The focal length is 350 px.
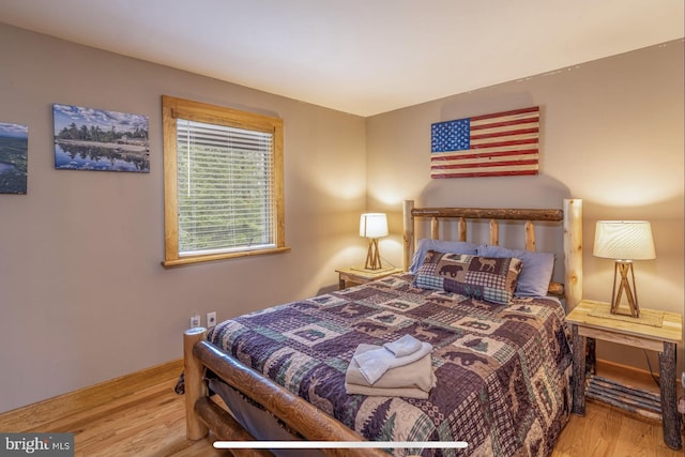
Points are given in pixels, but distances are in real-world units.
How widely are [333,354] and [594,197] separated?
88.0 inches

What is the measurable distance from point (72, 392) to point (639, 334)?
3383mm

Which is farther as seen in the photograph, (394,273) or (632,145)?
(394,273)

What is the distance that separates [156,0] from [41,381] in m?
2.29

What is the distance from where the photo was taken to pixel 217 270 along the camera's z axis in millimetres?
2859

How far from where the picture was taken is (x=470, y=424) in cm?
124

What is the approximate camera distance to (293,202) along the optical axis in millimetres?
3359

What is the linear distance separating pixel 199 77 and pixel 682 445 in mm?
3813

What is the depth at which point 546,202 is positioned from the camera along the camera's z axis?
2.73 meters

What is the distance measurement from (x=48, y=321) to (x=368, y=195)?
3.02m

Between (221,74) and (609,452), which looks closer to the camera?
(609,452)

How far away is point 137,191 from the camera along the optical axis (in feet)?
8.03

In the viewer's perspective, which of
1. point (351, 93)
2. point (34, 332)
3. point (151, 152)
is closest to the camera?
point (34, 332)

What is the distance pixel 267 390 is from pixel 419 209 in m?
2.39

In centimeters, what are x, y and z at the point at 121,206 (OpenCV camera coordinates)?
(-152, -15, 238)

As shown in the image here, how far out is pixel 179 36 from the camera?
6.89 ft

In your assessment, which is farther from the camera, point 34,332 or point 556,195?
point 556,195

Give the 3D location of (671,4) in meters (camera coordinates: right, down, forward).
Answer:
(1.67, -1.14, 1.76)

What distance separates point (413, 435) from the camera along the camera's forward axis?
1.09m

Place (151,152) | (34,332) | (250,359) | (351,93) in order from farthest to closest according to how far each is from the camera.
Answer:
(351,93), (151,152), (34,332), (250,359)

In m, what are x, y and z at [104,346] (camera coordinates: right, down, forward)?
(-1.60, 0.79, 2.33)

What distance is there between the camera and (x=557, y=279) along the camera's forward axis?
2.71 meters

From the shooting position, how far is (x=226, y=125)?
2.87 metres
